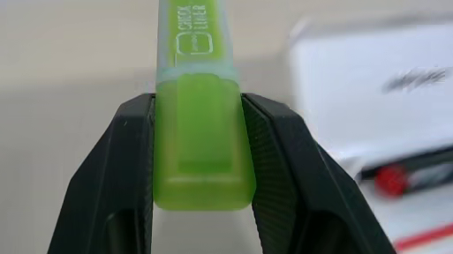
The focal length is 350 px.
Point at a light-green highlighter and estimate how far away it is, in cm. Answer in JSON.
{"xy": [198, 126], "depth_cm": 8.9}
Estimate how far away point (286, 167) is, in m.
0.064
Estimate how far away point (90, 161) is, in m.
0.068
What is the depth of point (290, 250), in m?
0.065
